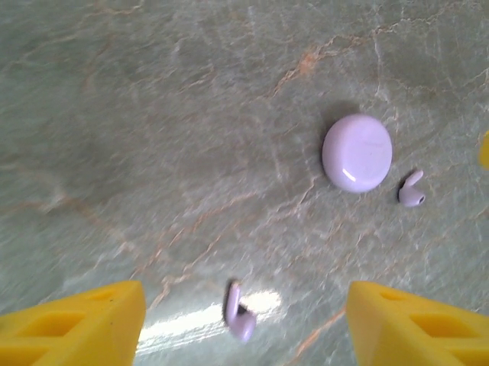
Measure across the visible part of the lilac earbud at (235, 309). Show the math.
Physical size ≈ 2.6 cm
Endpoints: (228, 294), (249, 337)
Apparent size = sqrt((249 - 228)^2 + (337 - 294)^2) = 48 px
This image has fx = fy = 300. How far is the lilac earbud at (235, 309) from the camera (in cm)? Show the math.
Distance = focal length * physical size / apparent size = 300 * 2.6 / 48 = 16.2 cm
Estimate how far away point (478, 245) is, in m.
0.277
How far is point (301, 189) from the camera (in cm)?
18.9
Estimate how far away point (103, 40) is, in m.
0.137
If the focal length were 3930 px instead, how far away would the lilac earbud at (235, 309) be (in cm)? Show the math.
Distance = focal length * physical size / apparent size = 3930 * 2.6 / 48 = 212.9 cm
